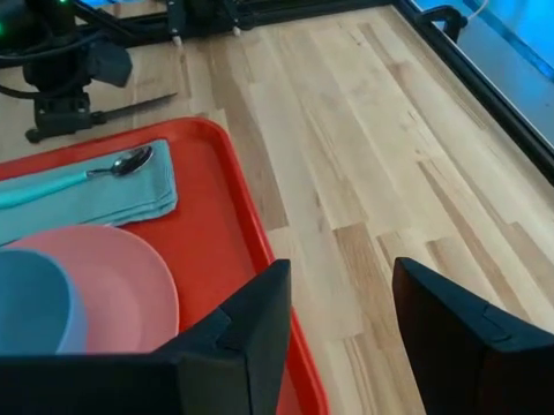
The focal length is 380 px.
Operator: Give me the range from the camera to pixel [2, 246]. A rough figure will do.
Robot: 44 centimetres.
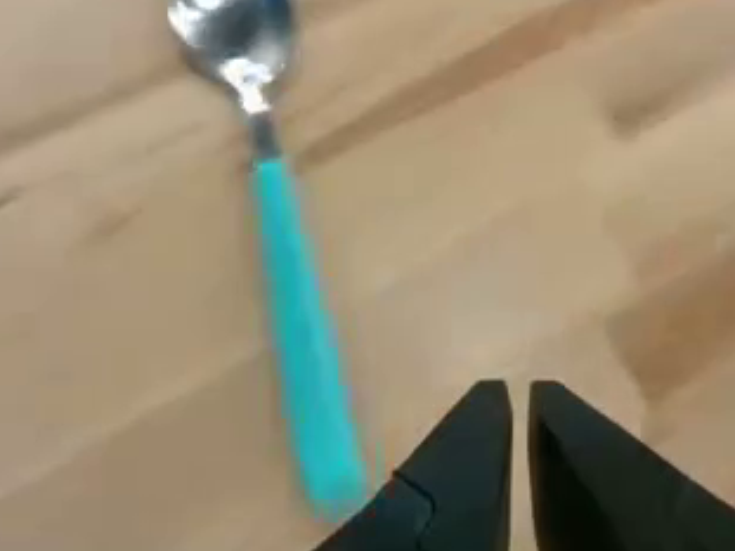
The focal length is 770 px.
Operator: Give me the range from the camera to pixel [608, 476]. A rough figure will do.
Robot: 7 centimetres.
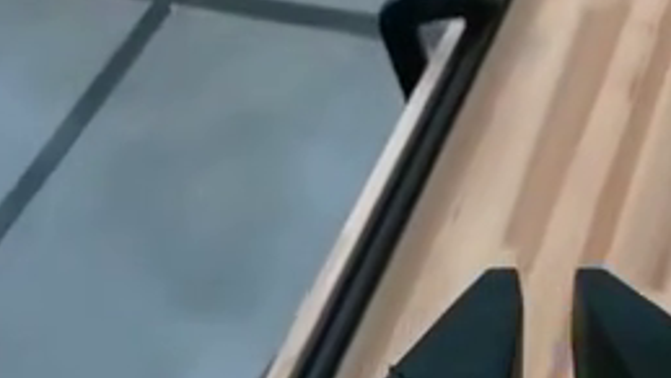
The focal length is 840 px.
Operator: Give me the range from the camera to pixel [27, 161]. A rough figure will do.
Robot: 215 centimetres.
